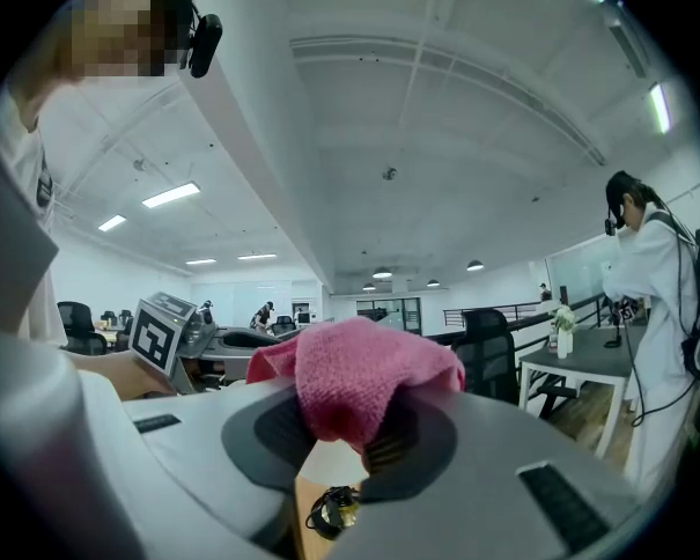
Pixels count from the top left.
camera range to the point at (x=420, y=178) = 110.1 in
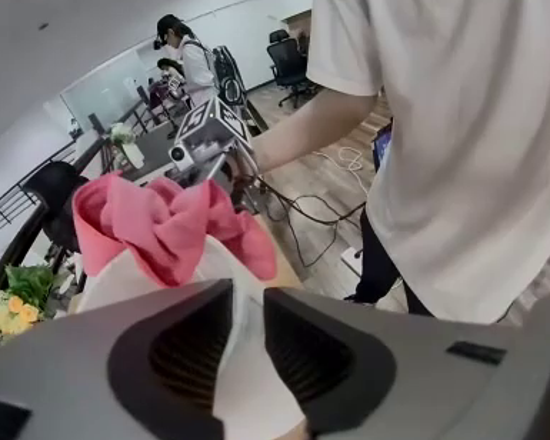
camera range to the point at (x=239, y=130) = 9.4 in
